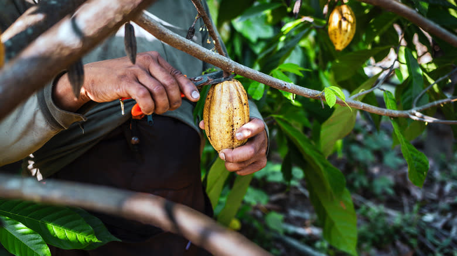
Q1. How much is the width of the yellow cacao pod seen at 225,114?
Options: 13.9 cm | 9.3 cm | 6.2 cm
A1. 6.2 cm

Q2. How long would a straight line from the pruning shears seen at 195,80 to the yellow cacao pod seen at 225,114 be?
Options: 9.7 cm | 15.4 cm | 6.1 cm
A2. 6.1 cm

Q3. What's the biggest dimension of the yellow cacao pod seen at 225,114?
Options: 9.9 cm | 55.8 cm | 31.4 cm | 17.6 cm
A3. 9.9 cm

Q4. What is the distance between the camera and the thick branch seen at 256,74?
Options: 7.9 cm | 48.7 cm | 14.5 cm | 26.6 cm
A4. 48.7 cm

Q5. Which has the larger distance to the camera, the pruning shears seen at 195,80 or the large green leaf seen at 408,148?
Options: the large green leaf | the pruning shears
A5. the large green leaf

Q6. Depth estimate for the yellow cacao pod seen at 225,114, please.
Options: 25.7 cm | 112.8 cm | 12.2 cm | 53.8 cm
A6. 53.8 cm

